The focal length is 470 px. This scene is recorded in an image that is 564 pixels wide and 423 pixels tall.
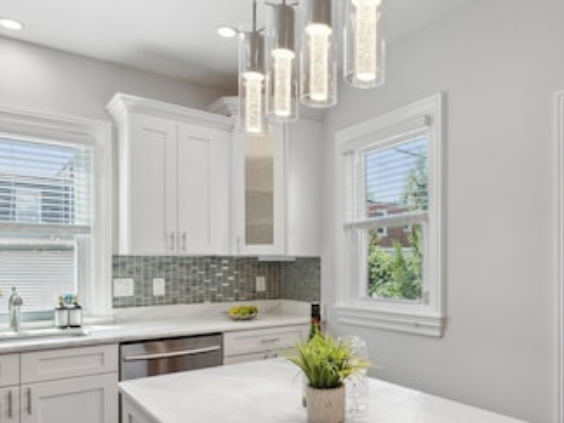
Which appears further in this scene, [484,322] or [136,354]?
[136,354]

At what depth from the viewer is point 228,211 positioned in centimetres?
375

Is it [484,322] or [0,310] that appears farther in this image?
[0,310]

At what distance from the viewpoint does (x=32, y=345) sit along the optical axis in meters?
2.73

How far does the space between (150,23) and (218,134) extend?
0.87 metres

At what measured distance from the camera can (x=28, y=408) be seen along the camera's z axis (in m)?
2.70

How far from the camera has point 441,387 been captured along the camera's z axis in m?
2.55

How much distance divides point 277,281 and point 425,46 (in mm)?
2368

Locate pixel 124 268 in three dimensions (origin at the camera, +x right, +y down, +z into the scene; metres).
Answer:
(-1.10, 0.44, 3.67)

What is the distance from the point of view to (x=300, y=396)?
60.3 inches

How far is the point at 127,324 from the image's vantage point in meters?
3.51

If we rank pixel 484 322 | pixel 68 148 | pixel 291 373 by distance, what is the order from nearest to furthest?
pixel 291 373
pixel 484 322
pixel 68 148

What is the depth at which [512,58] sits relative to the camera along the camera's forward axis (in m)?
2.32

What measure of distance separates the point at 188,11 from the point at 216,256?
1817 mm

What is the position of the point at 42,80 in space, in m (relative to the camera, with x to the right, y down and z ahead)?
(-1.51, -0.82, 3.56)

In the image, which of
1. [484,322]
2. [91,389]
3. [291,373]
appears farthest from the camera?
[91,389]

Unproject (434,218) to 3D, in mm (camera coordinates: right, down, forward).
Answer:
(908, 44, 2700)

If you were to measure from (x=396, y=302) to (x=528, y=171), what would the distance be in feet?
4.26

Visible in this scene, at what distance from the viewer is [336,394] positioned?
126 centimetres

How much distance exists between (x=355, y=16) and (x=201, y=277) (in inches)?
119

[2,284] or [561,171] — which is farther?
[2,284]

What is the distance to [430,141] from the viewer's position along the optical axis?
278cm

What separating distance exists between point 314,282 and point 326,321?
1.18 feet
